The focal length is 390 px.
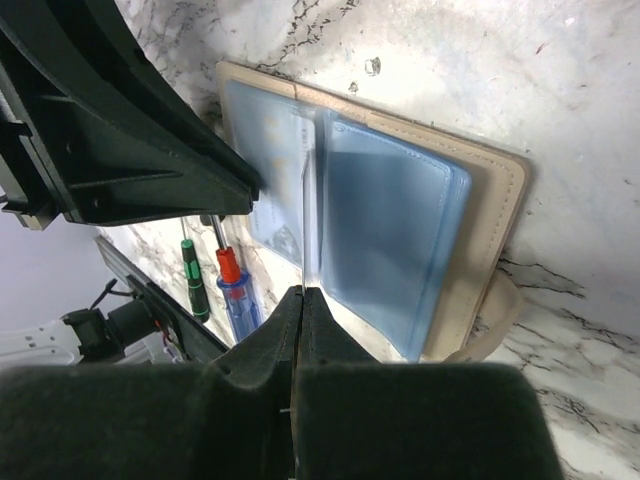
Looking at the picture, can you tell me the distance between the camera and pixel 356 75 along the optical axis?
14.5cm

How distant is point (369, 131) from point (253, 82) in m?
0.075

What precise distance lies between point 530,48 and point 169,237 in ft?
1.264

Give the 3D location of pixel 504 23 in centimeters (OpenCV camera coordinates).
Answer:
(4.8, -5.8, 10.2)

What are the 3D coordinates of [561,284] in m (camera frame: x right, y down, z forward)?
(0.074, 0.013, 0.121)

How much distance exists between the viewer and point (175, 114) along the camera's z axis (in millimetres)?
180

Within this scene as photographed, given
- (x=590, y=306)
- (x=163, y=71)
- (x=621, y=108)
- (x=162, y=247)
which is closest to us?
(x=621, y=108)

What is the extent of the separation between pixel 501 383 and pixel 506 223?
102 millimetres

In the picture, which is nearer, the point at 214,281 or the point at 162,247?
the point at 214,281

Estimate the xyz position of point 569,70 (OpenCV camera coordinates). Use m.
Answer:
(0.061, -0.043, 0.096)

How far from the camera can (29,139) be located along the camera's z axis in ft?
0.518

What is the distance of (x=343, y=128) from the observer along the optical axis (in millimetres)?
152

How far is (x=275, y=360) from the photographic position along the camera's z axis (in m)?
0.079

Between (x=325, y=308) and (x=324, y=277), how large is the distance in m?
0.088

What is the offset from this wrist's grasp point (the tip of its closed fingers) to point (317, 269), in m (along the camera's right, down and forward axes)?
(0.003, -0.006, 0.054)

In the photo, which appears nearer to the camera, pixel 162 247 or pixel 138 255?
pixel 162 247

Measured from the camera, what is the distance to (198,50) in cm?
21.7

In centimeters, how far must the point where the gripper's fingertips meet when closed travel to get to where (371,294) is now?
4.1

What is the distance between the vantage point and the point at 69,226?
2.575 feet

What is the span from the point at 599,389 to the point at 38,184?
0.780 ft

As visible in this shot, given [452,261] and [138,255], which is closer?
[452,261]

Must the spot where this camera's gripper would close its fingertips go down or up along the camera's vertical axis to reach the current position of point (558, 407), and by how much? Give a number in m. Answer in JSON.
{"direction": "down", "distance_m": 0.041}

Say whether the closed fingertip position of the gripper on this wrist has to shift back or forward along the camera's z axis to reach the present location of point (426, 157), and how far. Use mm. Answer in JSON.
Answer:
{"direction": "back", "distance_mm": 21}

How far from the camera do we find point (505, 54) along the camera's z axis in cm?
10.5

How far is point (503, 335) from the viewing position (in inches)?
5.31

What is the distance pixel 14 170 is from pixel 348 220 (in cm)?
14.3

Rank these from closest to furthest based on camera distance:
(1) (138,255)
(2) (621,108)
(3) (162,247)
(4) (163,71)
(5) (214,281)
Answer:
1. (2) (621,108)
2. (4) (163,71)
3. (5) (214,281)
4. (3) (162,247)
5. (1) (138,255)
